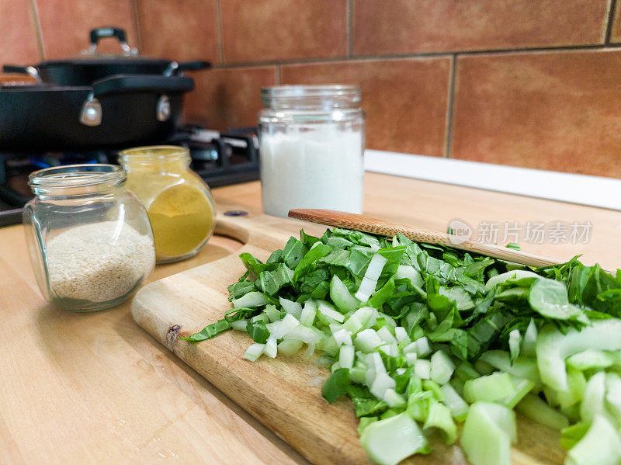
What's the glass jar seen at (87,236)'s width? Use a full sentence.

A grasp on the glass jar seen at (87,236) requires a jaw opening of about 3.3 inches.

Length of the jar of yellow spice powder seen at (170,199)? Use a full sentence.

Along its longest axis, the jar of yellow spice powder seen at (170,199) measures 3.8 inches.

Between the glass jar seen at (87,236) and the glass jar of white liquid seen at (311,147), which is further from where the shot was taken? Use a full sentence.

From the camera's viewpoint, the farther of the glass jar of white liquid seen at (311,147) and the glass jar seen at (87,236) is the glass jar of white liquid.

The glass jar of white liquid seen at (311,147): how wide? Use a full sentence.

To grasp the glass jar of white liquid seen at (311,147), the gripper must open about 3.7 inches.

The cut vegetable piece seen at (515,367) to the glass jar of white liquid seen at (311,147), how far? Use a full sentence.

The distance from the cut vegetable piece seen at (515,367) to the glass jar of white liquid seen at (311,147) is 11.4 inches.

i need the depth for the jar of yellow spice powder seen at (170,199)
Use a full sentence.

The range from the camera to the jar of yellow spice powder seen at (170,199) is 19.8 inches.

